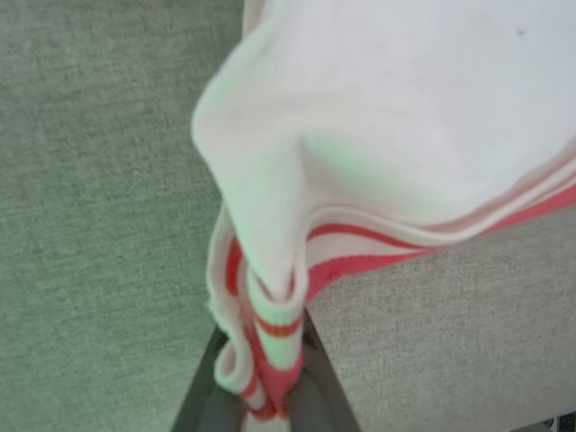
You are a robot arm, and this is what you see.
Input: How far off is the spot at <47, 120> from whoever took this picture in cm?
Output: 8.6 cm
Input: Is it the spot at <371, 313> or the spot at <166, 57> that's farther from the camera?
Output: The spot at <371, 313>
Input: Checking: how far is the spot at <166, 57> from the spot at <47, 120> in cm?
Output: 3.2 cm
